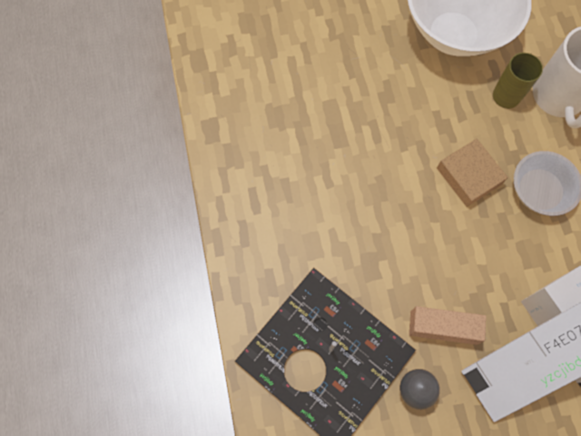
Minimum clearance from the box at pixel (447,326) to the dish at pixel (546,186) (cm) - 14 centimetres
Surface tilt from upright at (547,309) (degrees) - 0°
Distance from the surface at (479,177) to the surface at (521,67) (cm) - 15 centimetres
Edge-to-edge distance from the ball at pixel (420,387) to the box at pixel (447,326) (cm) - 4 centimetres
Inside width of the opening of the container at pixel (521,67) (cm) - 4 centimetres
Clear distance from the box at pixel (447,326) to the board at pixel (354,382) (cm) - 1 centimetre
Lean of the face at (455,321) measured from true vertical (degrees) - 90°
